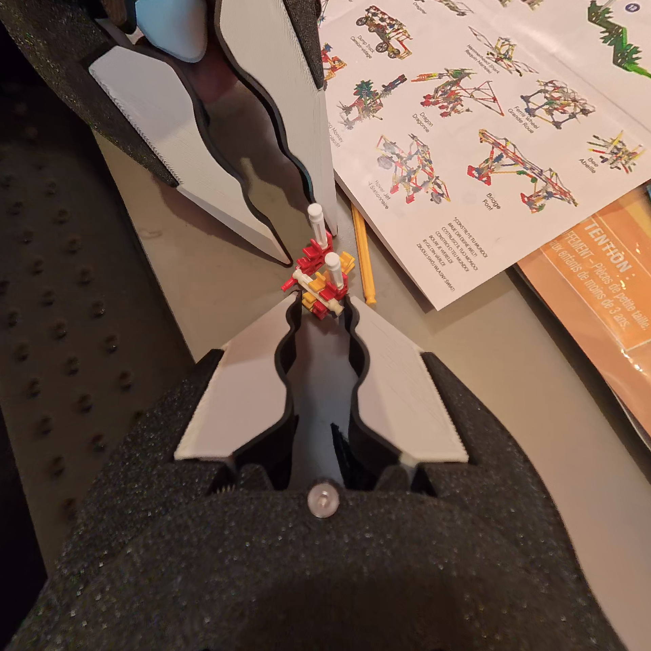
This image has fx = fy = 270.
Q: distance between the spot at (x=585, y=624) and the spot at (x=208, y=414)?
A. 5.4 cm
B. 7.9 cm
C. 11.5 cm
B. 7.9 cm
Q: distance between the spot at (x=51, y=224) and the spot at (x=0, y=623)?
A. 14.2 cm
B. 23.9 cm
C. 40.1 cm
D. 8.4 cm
B. 23.9 cm
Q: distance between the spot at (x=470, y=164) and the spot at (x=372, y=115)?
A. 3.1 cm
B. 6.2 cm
B. 6.2 cm
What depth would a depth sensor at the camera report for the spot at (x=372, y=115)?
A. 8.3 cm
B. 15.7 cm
B. 15.7 cm
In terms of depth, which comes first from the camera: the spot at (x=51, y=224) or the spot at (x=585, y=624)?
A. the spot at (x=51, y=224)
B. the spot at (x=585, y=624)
B. the spot at (x=585, y=624)
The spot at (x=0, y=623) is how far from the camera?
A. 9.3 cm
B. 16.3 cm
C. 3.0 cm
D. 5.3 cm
B. 16.3 cm
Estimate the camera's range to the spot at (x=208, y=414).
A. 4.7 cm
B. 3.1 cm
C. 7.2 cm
C. 7.2 cm
